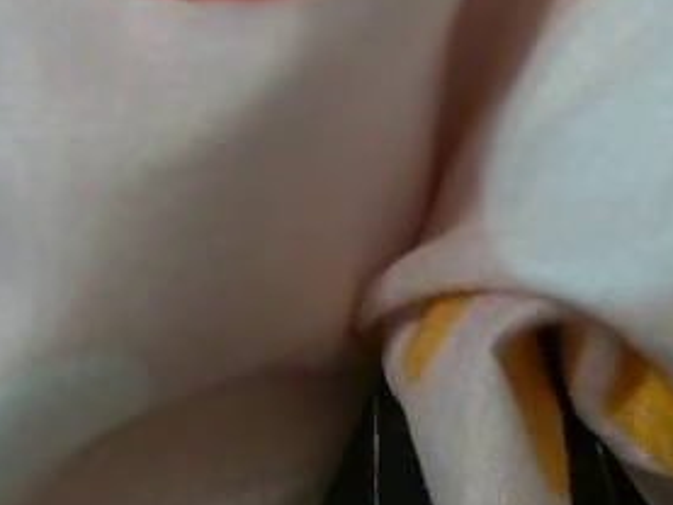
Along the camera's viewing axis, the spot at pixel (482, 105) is three inches out.
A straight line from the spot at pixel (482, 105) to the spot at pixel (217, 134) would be one inch long.
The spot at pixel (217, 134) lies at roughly three inches from the camera.
